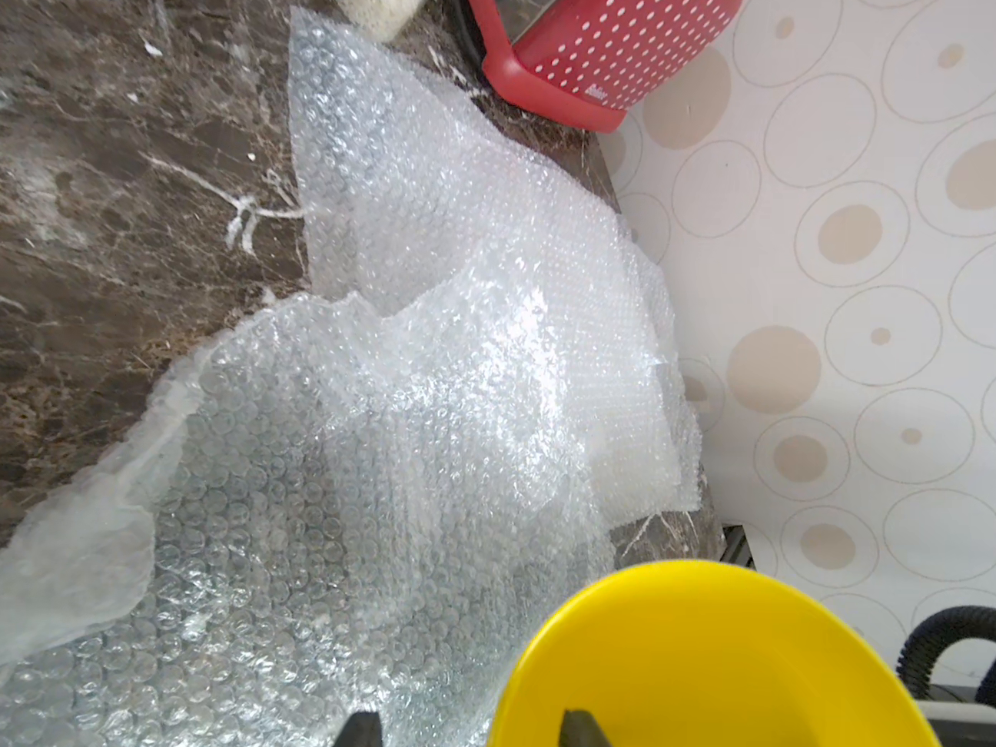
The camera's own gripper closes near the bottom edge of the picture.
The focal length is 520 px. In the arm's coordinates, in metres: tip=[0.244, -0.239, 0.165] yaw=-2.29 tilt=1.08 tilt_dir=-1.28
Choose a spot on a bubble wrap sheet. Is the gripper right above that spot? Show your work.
Bubble wrap sheet: pixel (381, 485)
Going straight down, the gripper lands at: (180, 697)
Error right in the picture ≈ 0.081 m
Error up in the picture ≈ 0.096 m
Picture right, in the arm's axes = (cos(yaw), sin(yaw)) = (cos(-2.29), sin(-2.29)) = (-0.659, -0.752)
Picture up, in the arm's axes = (-sin(yaw), cos(yaw)) = (0.752, -0.659)
Move = error right × picture right + error up × picture up = 0.081 × (-0.659, -0.752) + 0.096 × (0.752, -0.659) = (0.019, -0.124) m
Goal = tip + move = (0.244, -0.239) + (0.019, -0.124) = (0.263, -0.363) m
Distance to move = √(0.019² + (-0.124)²) = 0.125 m
Lined up (within 0.02 m)? 0.125 ≥ 0.02, so no
